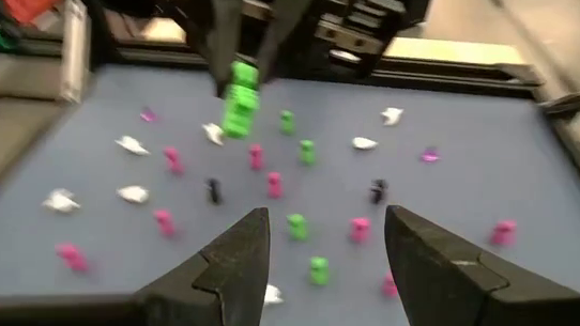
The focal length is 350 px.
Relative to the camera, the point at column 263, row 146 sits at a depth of 0.476 m.
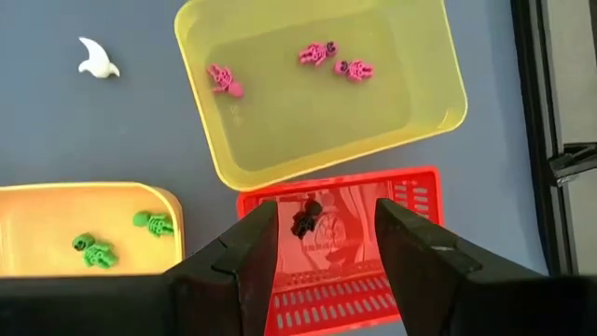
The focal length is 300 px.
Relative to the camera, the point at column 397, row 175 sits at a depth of 0.230 m.
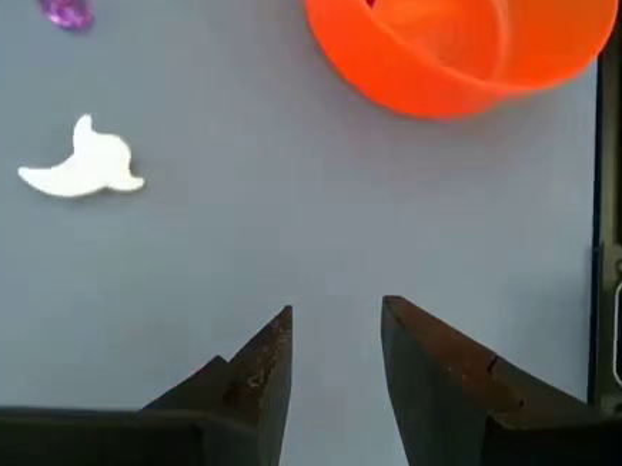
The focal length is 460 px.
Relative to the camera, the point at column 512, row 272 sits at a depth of 0.190 m.
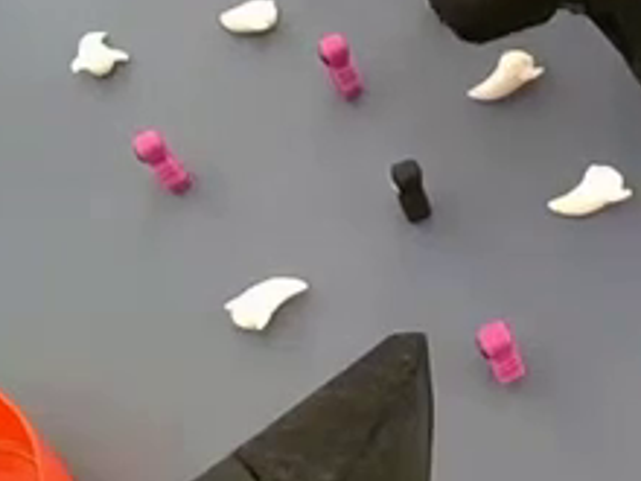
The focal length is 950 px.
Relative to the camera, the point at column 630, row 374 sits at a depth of 0.344 m.
